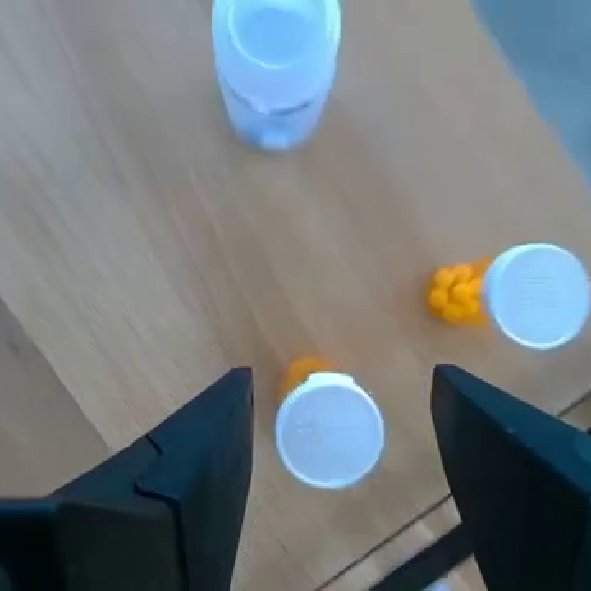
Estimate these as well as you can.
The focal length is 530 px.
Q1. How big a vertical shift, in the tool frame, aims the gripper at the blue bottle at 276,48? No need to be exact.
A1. Up 67 millimeters

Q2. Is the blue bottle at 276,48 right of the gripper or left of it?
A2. Left

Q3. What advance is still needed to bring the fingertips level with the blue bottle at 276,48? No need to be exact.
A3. Around 44 millimeters

